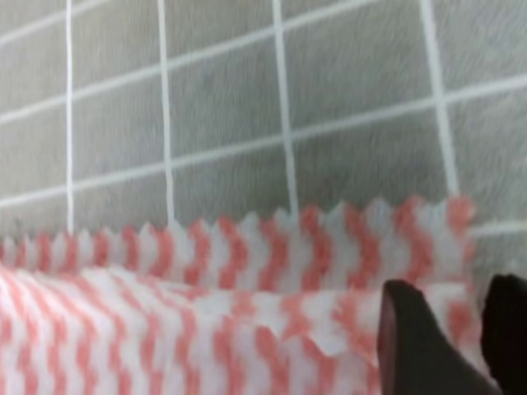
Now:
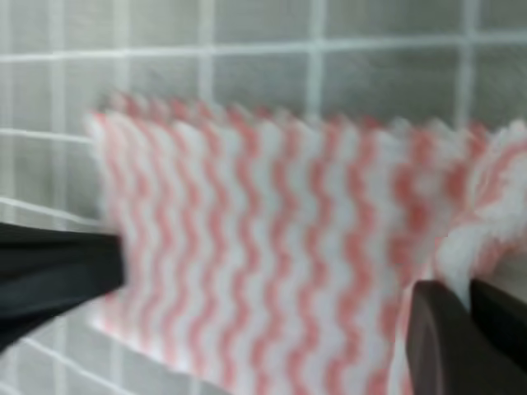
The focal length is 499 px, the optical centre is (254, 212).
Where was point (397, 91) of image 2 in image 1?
[240, 189]
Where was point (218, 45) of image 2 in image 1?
[79, 181]
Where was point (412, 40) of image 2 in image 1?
[245, 146]
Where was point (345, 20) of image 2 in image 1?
[188, 141]
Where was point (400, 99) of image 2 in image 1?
[244, 195]
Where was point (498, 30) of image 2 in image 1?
[307, 126]
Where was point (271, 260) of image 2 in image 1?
[148, 376]
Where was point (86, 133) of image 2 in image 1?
out of view
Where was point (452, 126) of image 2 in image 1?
[289, 207]
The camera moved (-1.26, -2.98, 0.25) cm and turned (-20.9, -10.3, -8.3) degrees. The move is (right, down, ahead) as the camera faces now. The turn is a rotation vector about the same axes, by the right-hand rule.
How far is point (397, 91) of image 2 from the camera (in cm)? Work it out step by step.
In image 1: (240, 189)
Lens distortion: small
With the camera's turn undone = (240, 189) rotated by (20.9, 10.3, 8.3) degrees = (352, -2)
Shift in y = -2 - 91 = -93 px
Pixels from centre = -2 - 212 = -214 px
Depth = (focal length * move down - pixels from centre * move ahead) / shift = (499 * (-2.98) - (-214) * 0.25) / (-93) = (-1487.02 - (-53.5)) / (-93) = -1433.52 / (-93) = 15.4 cm
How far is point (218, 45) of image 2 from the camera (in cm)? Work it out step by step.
In image 1: (79, 181)
Lens distortion: small
With the camera's turn undone = (79, 181) rotated by (20.9, 10.3, 8.3) degrees = (183, -29)
Shift in y = -29 - 45 = -74 px
Pixels from centre = -29 - 212 = -241 px
Depth = (focal length * move down - pixels from centre * move ahead) / shift = (499 * (-2.98) - (-241) * 0.25) / (-74) = (-1487.02 - (-60.25)) / (-74) = -1426.77 / (-74) = 19.3 cm
